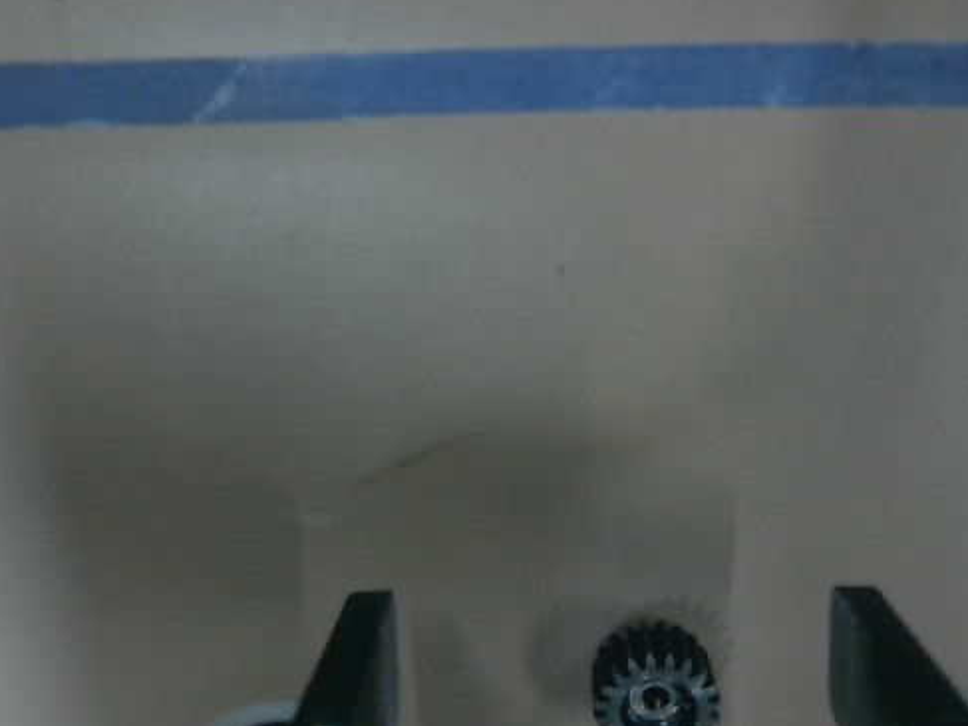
**Question:** What lateral and vertical jog brings the TCP onto the line toward the gear near (654, 685) in centimeters?
**Answer:** 0.8 right; 1.0 down

